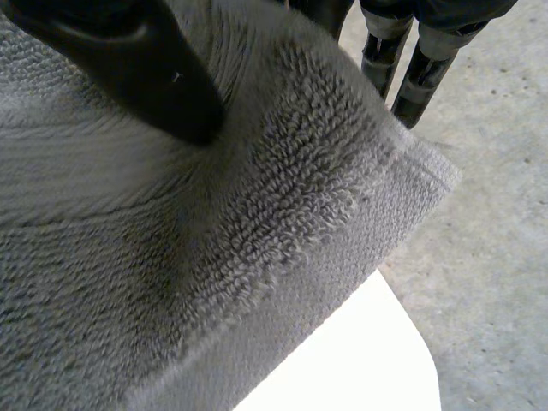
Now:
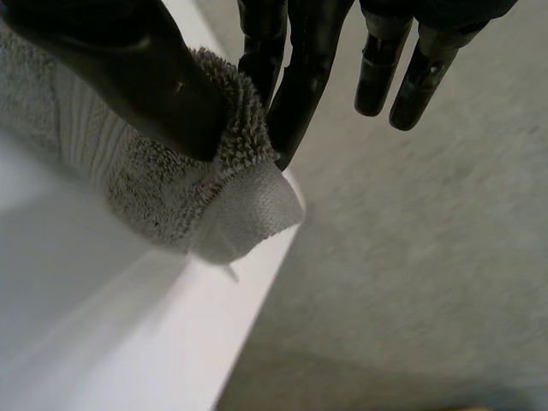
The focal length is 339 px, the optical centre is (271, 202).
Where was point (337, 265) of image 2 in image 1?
out of view
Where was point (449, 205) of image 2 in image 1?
out of view
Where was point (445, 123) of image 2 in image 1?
out of view
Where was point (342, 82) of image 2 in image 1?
[472, 208]
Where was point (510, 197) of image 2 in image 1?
out of view
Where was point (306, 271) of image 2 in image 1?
out of view
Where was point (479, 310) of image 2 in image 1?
out of view
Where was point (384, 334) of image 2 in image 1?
out of view
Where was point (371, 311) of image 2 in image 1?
out of view
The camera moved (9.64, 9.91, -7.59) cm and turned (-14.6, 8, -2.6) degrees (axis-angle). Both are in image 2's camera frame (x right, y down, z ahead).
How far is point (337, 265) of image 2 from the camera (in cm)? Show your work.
Match in image 1: out of view, so can't triangulate
Depth by eye: about 69.8 cm
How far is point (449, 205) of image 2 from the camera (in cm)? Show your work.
Match in image 1: out of view, so can't triangulate
Depth by eye: about 59.0 cm
